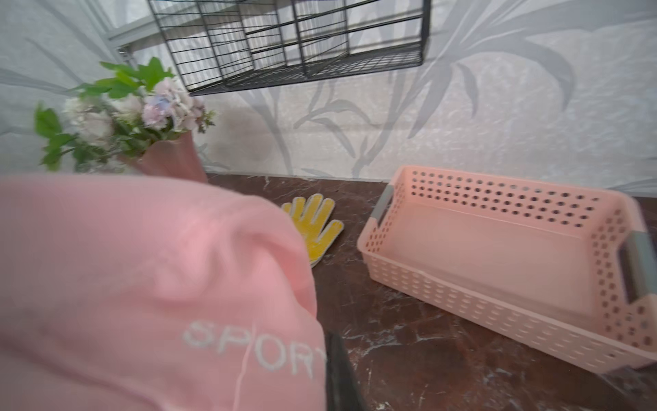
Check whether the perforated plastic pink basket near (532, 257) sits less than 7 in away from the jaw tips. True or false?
false

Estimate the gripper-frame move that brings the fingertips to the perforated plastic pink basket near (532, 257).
12.4 in to the right, 5.1 in down and 8.5 in forward

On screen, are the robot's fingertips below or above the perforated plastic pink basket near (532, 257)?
below

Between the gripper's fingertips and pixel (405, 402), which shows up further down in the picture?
pixel (405, 402)

